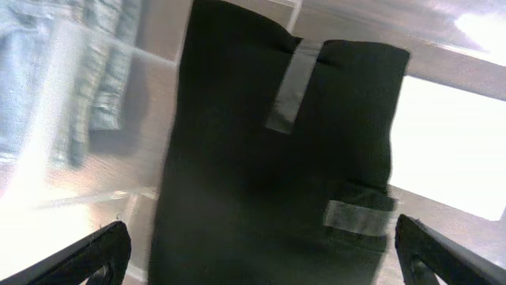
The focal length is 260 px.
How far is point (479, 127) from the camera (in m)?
0.162
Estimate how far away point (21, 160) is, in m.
0.112
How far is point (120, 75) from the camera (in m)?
0.200
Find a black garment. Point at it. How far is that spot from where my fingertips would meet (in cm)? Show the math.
Where the fingertips would meet: pixel (250, 236), depth ~ 9.5 cm
Black garment: pixel (254, 178), depth ~ 12.7 cm
Forward = object depth - fingertip depth = 12.7 - 9.5 = 3.2 cm
Right of the fingertips ~ 0.2 cm
Down from the fingertips ~ -1.7 cm
Straight-line distance = sqrt(forward**2 + right**2 + down**2) = sqrt(3.2**2 + 0.2**2 + (-1.7)**2) = 3.6 cm
